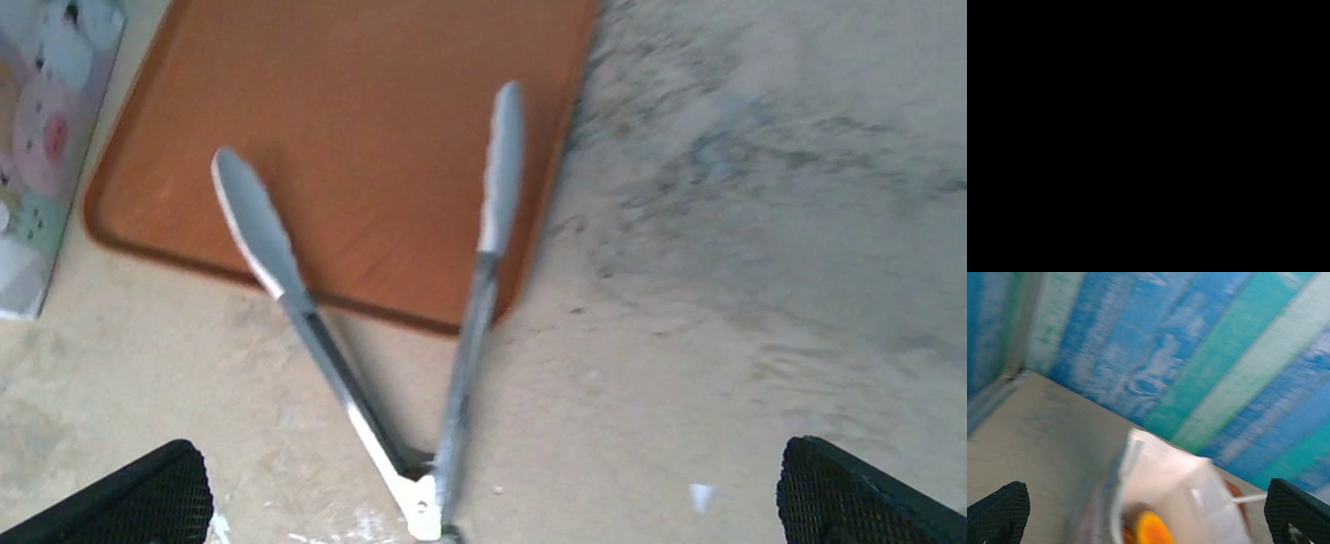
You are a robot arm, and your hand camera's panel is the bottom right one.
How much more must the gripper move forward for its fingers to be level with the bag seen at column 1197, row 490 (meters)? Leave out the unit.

0.190

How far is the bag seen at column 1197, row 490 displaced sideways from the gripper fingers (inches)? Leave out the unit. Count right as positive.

2.7

